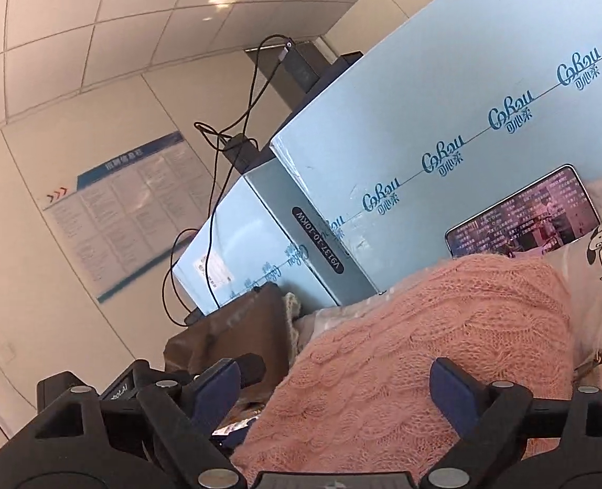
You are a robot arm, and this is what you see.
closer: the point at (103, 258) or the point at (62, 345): The point at (62, 345).
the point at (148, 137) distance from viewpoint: 2.57 m.
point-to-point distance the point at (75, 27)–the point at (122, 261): 1.45 m.
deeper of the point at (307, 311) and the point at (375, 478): The point at (307, 311).
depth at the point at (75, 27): 1.75 m.
